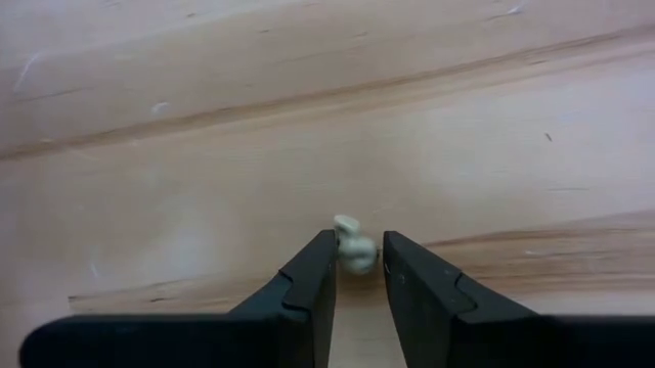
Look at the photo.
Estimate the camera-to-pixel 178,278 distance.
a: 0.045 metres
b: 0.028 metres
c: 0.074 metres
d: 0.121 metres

d

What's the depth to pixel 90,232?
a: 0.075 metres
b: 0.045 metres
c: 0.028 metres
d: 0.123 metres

d

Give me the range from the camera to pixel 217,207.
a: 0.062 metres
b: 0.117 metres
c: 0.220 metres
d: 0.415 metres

b

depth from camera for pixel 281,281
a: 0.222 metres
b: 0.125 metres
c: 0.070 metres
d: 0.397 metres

c

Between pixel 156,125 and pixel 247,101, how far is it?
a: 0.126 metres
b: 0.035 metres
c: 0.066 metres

b

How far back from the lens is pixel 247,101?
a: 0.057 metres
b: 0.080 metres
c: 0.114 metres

c

